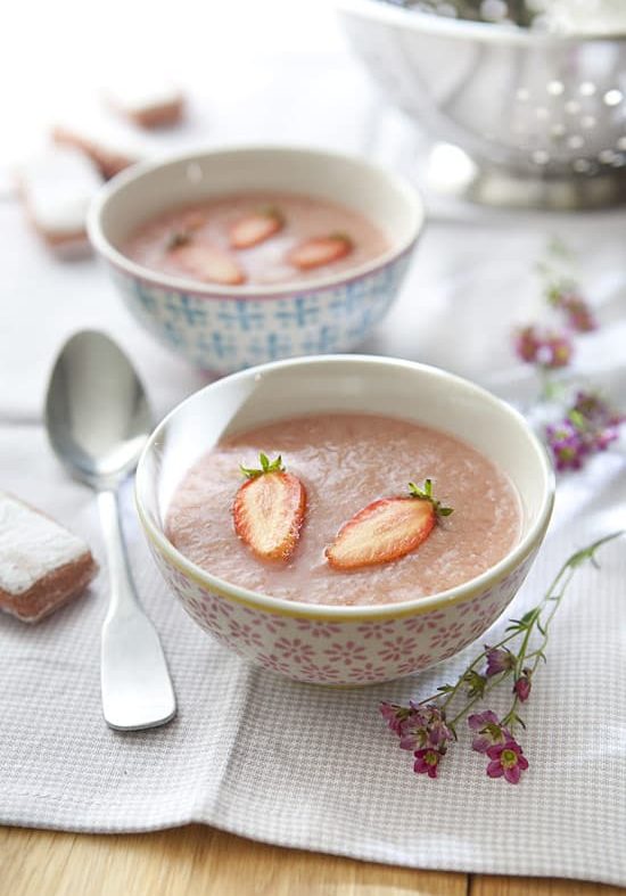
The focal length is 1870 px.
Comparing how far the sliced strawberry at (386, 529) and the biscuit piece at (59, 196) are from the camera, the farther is the biscuit piece.
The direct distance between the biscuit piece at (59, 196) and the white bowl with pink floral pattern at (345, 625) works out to 33.4cm.
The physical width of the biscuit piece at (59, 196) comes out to 3.2cm.
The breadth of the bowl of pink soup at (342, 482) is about 11.9cm.
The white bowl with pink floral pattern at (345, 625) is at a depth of 49.0cm.
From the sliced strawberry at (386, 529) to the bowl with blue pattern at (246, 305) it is 13.4cm.
